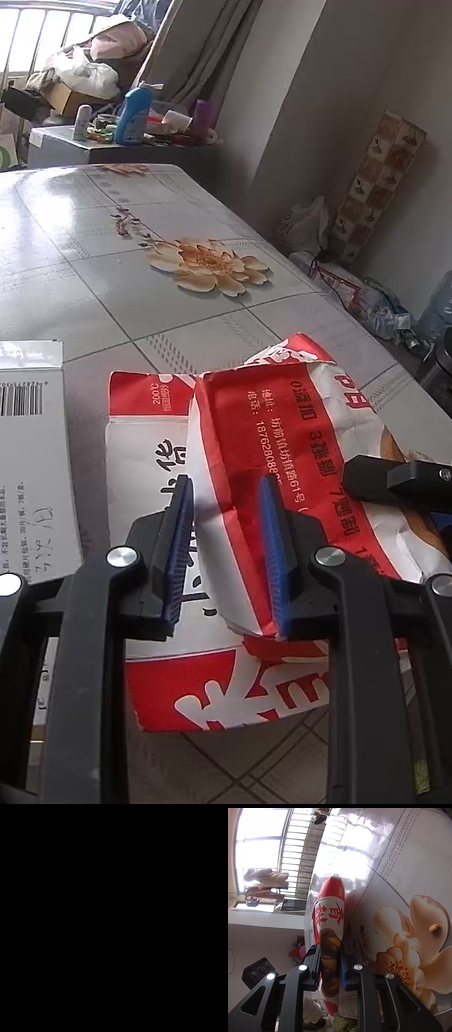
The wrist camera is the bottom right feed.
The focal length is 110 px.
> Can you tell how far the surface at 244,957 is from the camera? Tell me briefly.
115.7cm or so.
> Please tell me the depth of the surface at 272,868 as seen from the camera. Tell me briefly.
Maybe 192.2cm.
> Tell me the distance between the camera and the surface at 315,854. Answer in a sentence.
It's about 196.5cm away.
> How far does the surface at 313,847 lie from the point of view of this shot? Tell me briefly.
Roughly 182.8cm.
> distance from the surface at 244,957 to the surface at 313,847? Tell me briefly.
Around 254.3cm.
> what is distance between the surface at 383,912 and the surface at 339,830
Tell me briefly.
Best guess: 25.4cm.
